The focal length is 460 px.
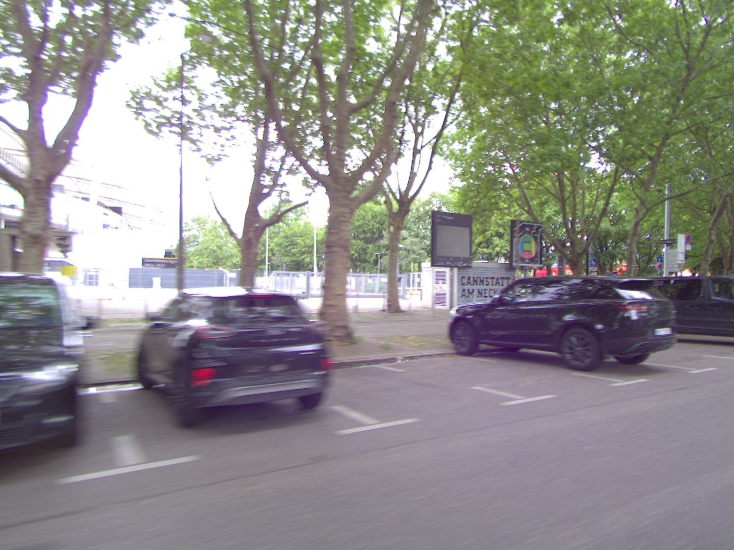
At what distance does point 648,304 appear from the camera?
8627 mm

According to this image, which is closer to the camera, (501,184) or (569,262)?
(569,262)

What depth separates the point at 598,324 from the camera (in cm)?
875

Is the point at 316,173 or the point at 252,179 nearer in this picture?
the point at 316,173

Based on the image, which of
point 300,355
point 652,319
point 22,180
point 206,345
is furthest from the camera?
point 22,180

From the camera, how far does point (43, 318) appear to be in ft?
18.0

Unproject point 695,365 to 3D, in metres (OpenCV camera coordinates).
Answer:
(6.25, 1.67, 9.13)

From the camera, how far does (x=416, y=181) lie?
2143 cm

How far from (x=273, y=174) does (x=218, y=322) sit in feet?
48.2

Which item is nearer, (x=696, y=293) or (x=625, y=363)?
(x=625, y=363)

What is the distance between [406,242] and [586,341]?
1956 inches

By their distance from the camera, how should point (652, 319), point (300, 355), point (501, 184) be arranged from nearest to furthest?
point (300, 355) < point (652, 319) < point (501, 184)

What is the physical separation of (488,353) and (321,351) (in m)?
6.43

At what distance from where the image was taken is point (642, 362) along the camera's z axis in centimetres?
955

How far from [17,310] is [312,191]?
14041mm

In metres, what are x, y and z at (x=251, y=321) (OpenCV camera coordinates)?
(-1.25, 0.48, 4.95)

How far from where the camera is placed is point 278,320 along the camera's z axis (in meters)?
5.15

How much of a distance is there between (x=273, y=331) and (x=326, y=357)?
2.56 feet

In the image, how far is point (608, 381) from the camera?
24.4ft

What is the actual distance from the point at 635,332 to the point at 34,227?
52.3ft

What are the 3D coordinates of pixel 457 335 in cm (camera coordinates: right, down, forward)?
(222, 143, 1154)

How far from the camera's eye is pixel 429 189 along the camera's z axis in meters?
63.5

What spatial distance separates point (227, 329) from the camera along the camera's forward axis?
15.8ft
